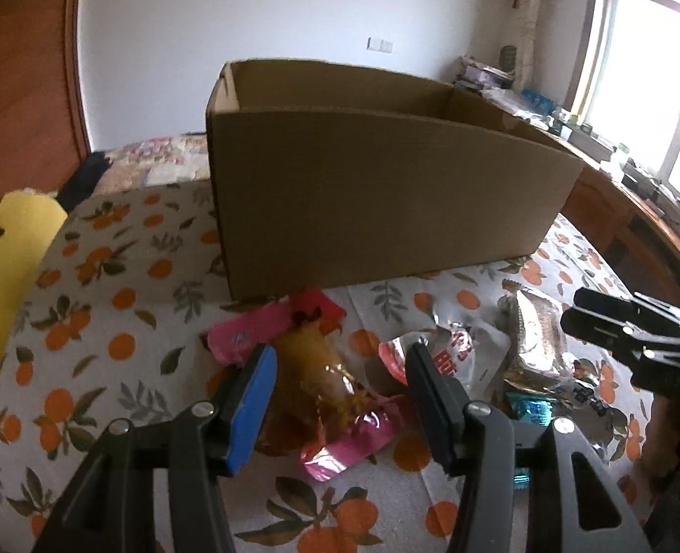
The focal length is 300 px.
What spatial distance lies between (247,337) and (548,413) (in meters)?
0.191

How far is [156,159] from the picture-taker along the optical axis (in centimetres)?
81.5

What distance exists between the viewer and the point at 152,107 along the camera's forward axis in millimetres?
1400

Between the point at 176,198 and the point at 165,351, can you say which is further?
the point at 176,198

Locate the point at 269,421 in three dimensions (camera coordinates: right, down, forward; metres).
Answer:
(-0.037, 0.074, 0.139)

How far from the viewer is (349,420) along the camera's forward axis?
0.411 feet

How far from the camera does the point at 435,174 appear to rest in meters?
0.159

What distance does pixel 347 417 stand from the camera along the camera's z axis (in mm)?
125

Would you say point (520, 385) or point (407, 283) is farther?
point (407, 283)

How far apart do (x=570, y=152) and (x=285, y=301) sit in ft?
0.948

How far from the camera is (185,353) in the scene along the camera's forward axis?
0.157 m

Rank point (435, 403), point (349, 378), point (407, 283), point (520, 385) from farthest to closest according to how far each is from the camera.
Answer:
point (407, 283) → point (520, 385) → point (349, 378) → point (435, 403)

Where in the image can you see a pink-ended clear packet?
(318, 380)

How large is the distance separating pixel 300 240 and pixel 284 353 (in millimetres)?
64

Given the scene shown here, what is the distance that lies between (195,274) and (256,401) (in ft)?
0.471

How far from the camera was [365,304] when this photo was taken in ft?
0.672

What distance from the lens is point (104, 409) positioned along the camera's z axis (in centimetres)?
11.9

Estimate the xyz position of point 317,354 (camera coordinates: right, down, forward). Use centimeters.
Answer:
(-1.1, 3.6, 13.4)
